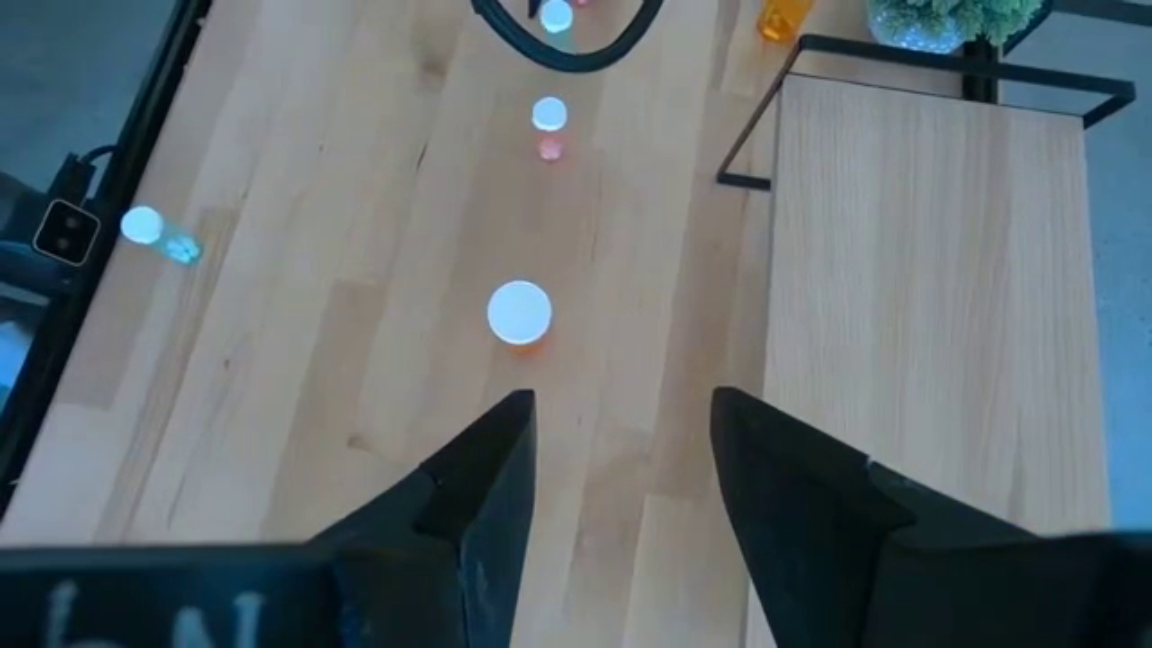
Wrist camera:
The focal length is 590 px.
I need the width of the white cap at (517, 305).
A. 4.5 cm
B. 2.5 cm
A
